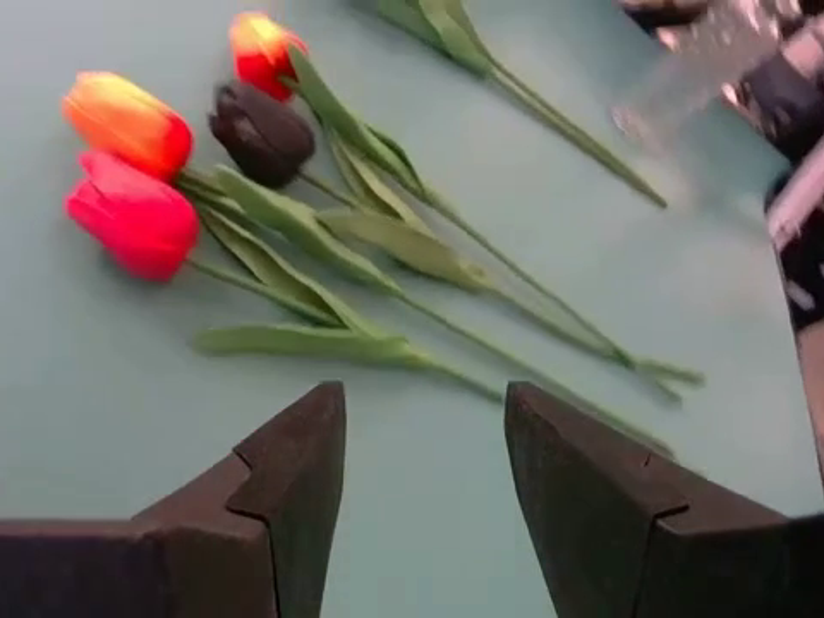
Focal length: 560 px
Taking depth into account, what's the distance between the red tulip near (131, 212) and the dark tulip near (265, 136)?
about 6.8 centimeters

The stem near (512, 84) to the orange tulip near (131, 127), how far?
about 29.9 centimeters

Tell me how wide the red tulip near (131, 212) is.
about 4.1 centimeters

